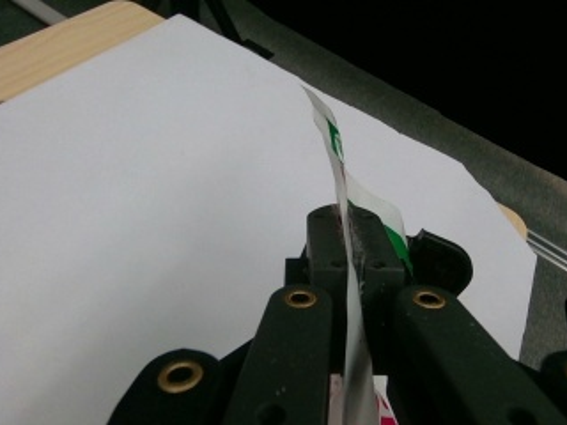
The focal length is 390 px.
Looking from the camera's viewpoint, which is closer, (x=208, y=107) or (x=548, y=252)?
(x=208, y=107)

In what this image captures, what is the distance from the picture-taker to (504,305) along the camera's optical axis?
0.330 metres

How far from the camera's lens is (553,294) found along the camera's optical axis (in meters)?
1.128

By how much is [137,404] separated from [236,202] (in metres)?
0.298

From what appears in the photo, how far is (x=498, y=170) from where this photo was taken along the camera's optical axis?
4.601ft

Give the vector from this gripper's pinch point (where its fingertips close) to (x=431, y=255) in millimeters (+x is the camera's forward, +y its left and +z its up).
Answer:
(51, -48, -11)

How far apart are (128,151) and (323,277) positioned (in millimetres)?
321

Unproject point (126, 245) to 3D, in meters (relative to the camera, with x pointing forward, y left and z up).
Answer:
(0.309, 0.122, -0.026)

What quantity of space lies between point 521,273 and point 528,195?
1212 millimetres

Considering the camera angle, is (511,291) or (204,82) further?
(204,82)

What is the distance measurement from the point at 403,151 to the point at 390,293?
35.9cm

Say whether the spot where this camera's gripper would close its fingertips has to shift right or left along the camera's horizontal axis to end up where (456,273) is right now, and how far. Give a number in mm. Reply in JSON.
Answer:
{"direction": "right", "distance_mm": 59}

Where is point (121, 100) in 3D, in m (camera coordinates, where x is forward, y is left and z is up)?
(0.395, 0.162, 0.113)

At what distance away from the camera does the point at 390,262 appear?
0.085 metres

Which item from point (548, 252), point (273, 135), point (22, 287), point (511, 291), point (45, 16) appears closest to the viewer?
point (22, 287)

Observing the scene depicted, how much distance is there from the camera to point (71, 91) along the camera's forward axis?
390 mm

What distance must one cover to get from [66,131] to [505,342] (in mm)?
429

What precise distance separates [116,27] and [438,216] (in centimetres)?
44.9

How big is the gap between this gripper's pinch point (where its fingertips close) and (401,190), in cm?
29.4

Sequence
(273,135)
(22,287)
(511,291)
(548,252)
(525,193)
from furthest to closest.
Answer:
(525,193) → (548,252) → (273,135) → (511,291) → (22,287)

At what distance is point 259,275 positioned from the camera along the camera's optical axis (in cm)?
31.2

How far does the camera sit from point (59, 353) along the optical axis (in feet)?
0.849

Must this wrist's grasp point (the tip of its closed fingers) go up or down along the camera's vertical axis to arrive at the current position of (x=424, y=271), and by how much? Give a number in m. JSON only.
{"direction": "down", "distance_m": 0.019}

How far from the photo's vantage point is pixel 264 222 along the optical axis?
341mm

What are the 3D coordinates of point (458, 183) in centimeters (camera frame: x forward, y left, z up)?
(40.0, -18.7, 3.1)

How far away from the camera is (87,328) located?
27.0 cm

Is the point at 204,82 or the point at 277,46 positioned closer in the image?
the point at 204,82
